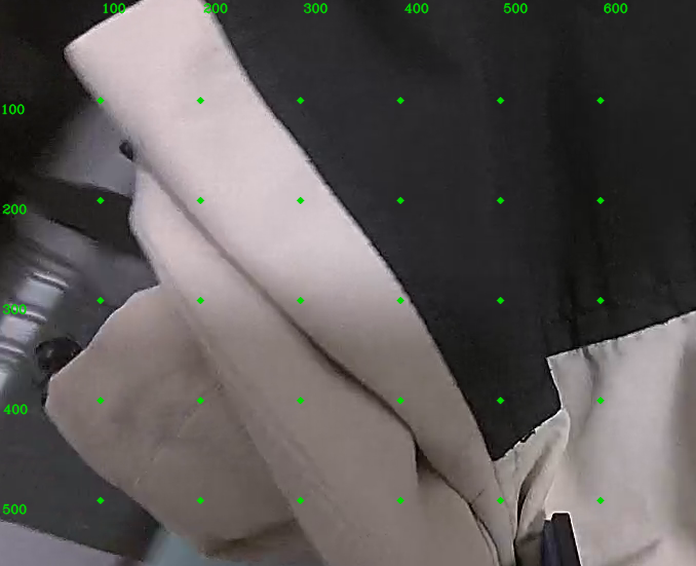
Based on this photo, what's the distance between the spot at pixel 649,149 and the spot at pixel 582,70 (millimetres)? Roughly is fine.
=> Approx. 18 mm
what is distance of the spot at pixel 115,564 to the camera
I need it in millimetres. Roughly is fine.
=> Approx. 387 mm
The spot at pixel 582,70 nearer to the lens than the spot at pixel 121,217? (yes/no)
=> Yes
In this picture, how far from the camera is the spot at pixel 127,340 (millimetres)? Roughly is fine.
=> Approx. 96 mm
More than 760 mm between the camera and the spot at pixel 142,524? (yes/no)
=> No
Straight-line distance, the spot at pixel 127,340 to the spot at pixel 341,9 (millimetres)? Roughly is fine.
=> Approx. 66 mm
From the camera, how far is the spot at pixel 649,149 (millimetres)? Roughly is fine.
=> Approx. 101 mm
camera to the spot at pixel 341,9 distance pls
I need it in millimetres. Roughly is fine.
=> Approx. 106 mm
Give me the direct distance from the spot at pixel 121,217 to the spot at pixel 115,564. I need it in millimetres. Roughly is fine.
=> Approx. 241 mm
